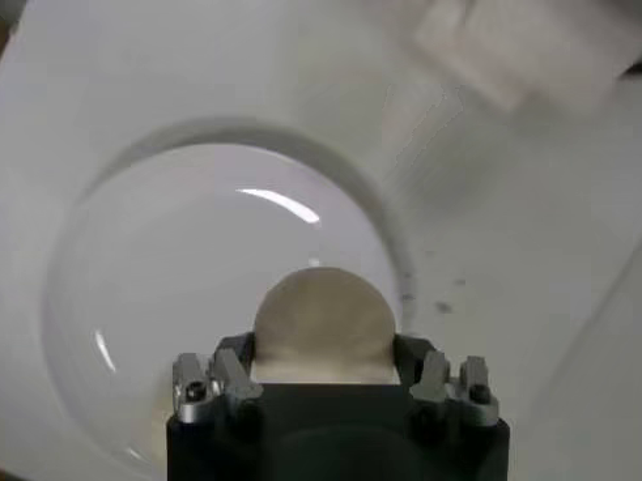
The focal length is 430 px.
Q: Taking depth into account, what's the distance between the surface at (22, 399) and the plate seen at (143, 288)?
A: Approx. 15.9 centimeters
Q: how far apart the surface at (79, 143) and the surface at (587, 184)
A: Approx. 47.6 centimeters
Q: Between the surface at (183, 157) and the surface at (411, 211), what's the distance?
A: Approx. 21.2 centimeters
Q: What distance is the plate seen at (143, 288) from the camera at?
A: Approx. 38.3 centimeters
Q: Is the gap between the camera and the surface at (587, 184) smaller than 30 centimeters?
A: Nope
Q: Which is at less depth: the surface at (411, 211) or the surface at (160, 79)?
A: The surface at (160, 79)
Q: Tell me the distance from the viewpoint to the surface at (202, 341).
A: Approx. 40.1 centimeters
